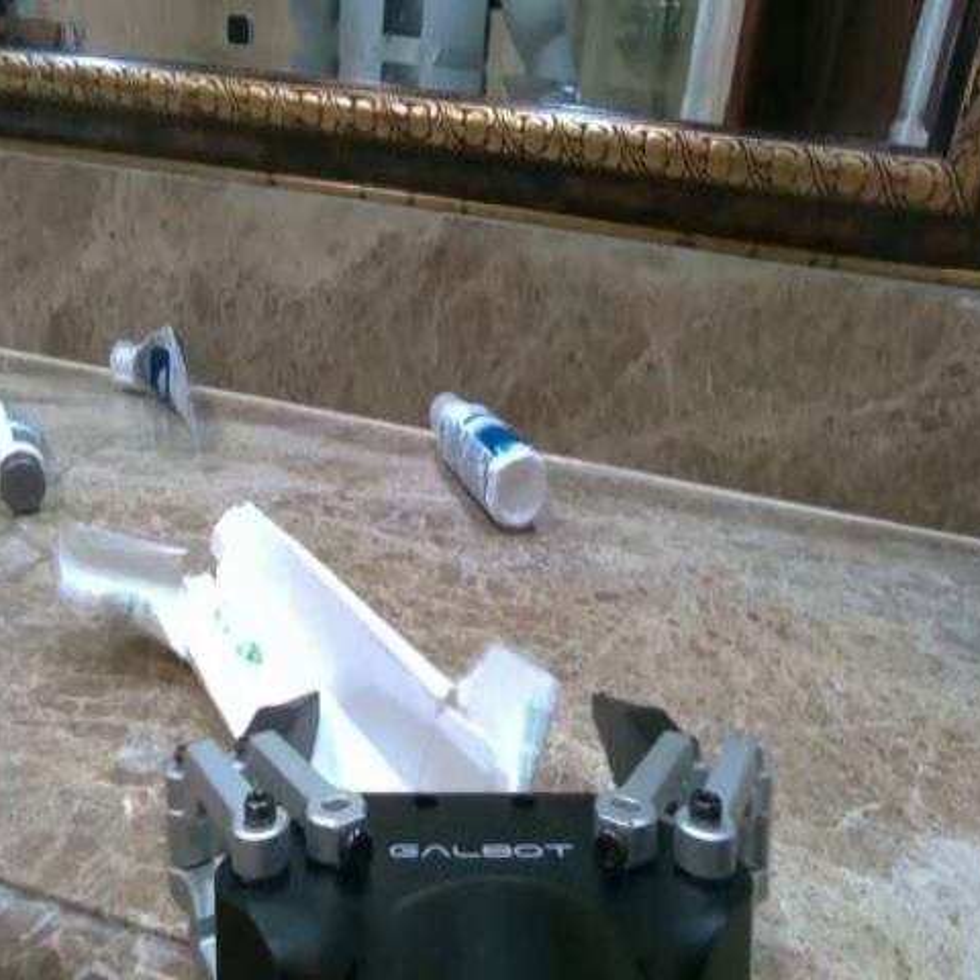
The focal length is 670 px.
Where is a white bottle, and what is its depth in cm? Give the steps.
Location: (488, 460)
Endpoints: (462, 482), (516, 429)
Apparent span = sqrt((516 - 462)**2 + (482 - 429)**2) = 76 px
Actual span ~ 4.3 cm
Distance from the camera = focal length * actual span / apparent span = 670 * 4.3 / 76 = 37.9 cm
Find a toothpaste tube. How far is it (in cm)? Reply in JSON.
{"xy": [15, 452], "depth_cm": 34.5}
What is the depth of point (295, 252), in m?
0.50
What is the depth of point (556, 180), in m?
0.44
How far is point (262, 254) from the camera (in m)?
0.51
